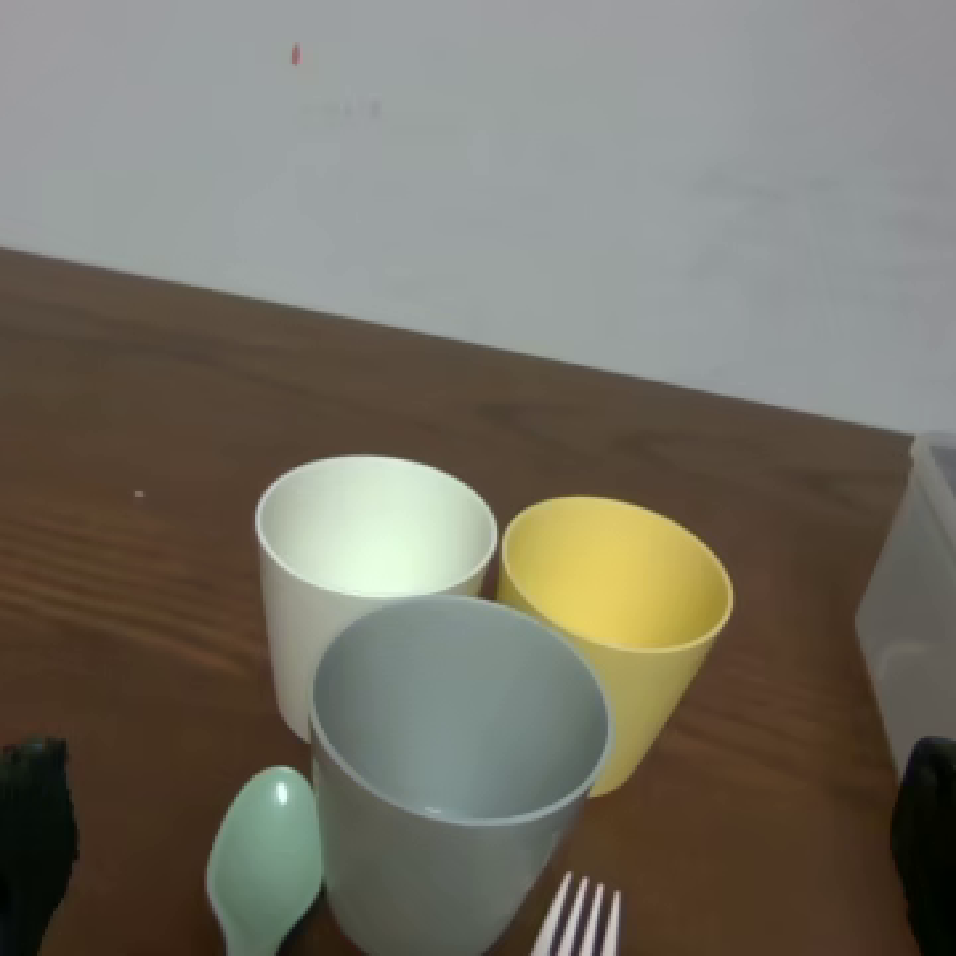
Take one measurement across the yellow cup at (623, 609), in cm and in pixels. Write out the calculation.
Actual span ≈ 8.0 cm
Edge pixels: (569, 496), (671, 707)
Apparent span = √((671 − 569)² + (707 − 496)²) = 234 px
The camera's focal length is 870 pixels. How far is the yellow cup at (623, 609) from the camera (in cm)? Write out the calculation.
Depth = focal length × actual span / apparent span = 870 × 8.0 / 234 = 29.7 cm
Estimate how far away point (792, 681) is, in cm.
37.1
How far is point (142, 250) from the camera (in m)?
0.624
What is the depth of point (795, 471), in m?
0.541
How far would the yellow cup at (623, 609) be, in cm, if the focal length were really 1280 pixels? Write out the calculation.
Depth = focal length × actual span / apparent span = 1280 × 8.0 / 234 = 43.8 cm
